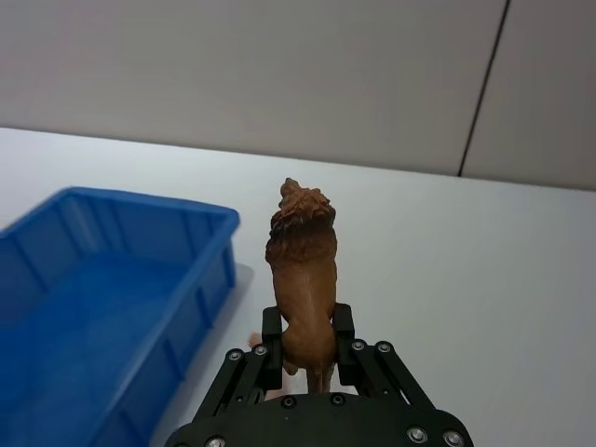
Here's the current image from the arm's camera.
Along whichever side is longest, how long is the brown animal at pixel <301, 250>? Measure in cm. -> 7.8 cm
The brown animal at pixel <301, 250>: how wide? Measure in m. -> 0.028 m
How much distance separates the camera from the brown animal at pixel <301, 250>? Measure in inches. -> 6.5 in
